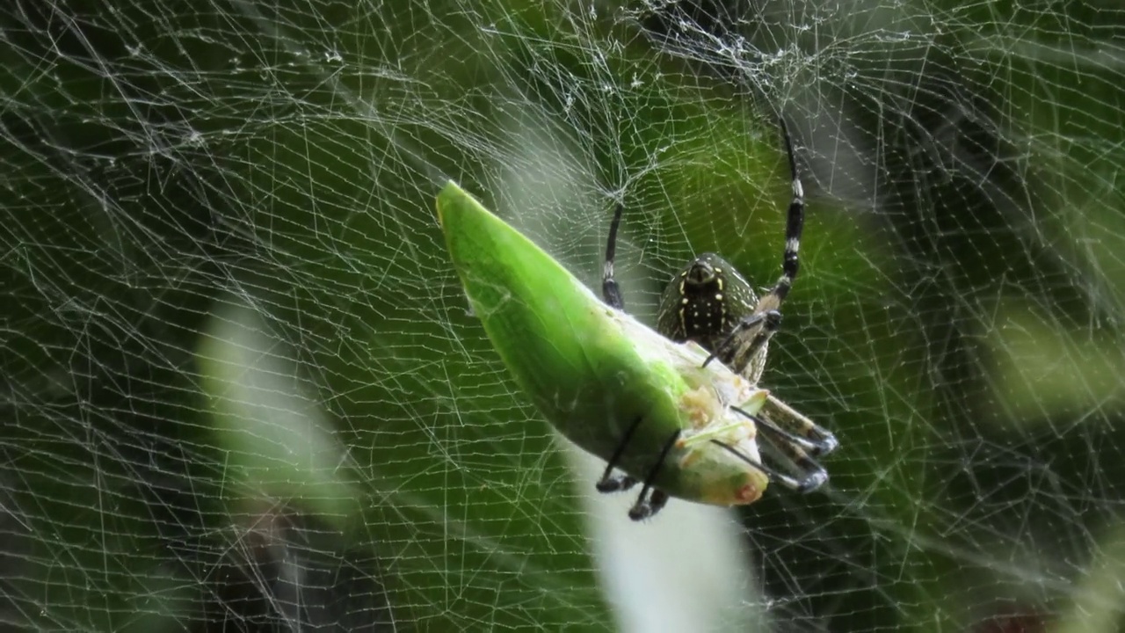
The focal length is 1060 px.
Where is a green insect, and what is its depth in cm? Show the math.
Location: (640, 364)
Edge pixels: (438, 215), (826, 479)
Size in the image = √((826 - 438)² + (479 - 215)²) = 469 px
Real size ≈ 2.1 cm
Depth = focal length × real size / size in the image = 1060 × 2.1 / 469 = 4.7 cm
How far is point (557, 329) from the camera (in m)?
0.04
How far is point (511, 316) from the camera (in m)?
0.04
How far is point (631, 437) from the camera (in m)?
0.05
